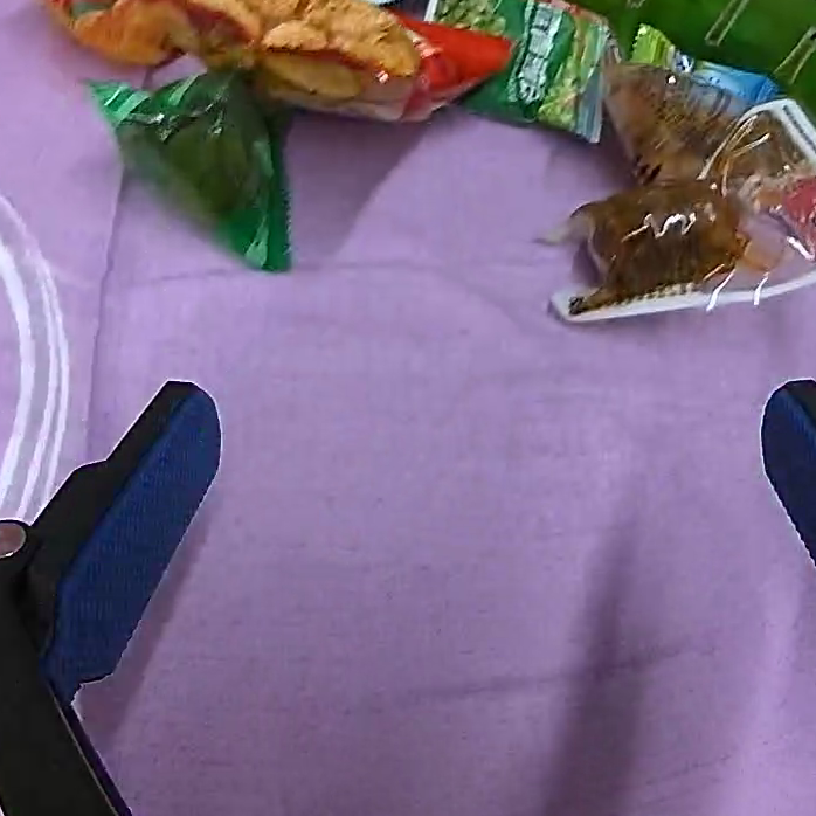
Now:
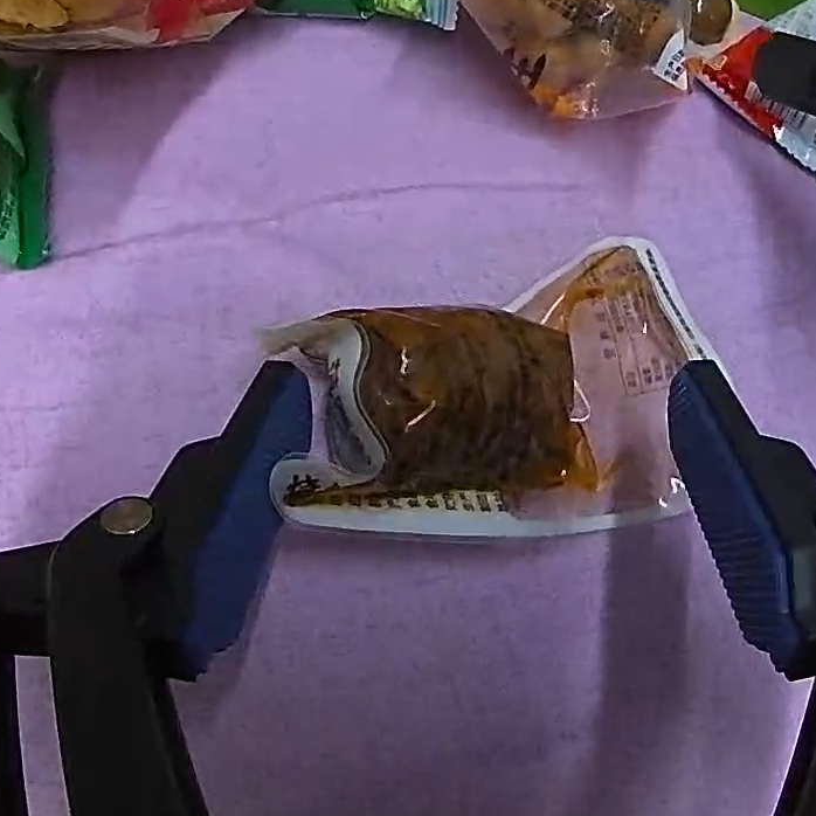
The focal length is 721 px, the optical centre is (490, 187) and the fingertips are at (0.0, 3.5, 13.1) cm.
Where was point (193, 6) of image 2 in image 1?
[427, 98]
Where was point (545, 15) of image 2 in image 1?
[667, 138]
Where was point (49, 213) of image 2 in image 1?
[288, 232]
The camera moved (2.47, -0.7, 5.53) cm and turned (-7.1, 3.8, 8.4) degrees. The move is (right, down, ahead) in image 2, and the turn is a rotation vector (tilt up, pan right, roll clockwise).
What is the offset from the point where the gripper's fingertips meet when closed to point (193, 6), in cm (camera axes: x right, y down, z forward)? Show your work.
Match in image 1: (427, 98)
Lens distortion: too large to triangulate
Estimated depth ~ 13.5 cm
Right of the camera ~ -6.1 cm
Down from the camera ~ -3.7 cm
Offset = (right, down, depth) - fingertips = (-6.1, -3.7, 13.5) - (0.0, 3.5, 13.1) = (-6.1, -7.2, 0.4) cm
Is that point where the fingertips would close? no
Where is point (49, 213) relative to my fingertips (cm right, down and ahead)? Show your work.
Match in image 1: (288, 232)
Lens distortion: too large to triangulate
Estimated depth ~ 12.9 cm
Right of the camera ~ -9.1 cm
Down from the camera ~ 0.5 cm
Offset = (right, down, depth) - fingertips = (-9.1, 0.5, 12.9) - (0.0, 3.5, 13.1) = (-9.1, -3.0, -0.2) cm
Is that point where the fingertips would close? no
